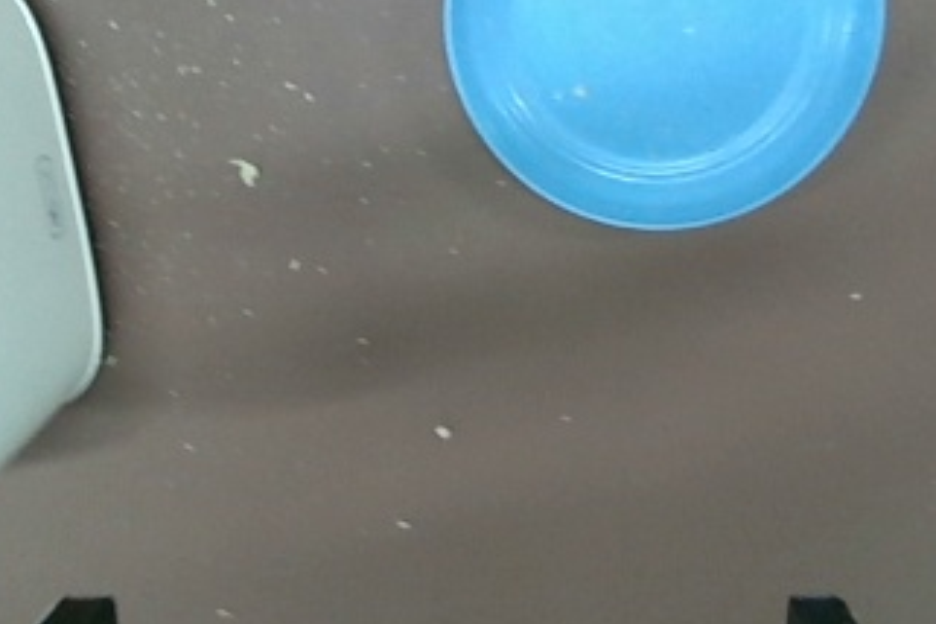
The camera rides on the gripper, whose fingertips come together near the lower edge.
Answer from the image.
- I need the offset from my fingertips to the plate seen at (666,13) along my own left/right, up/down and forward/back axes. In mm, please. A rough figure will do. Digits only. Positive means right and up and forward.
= 73, 114, 374
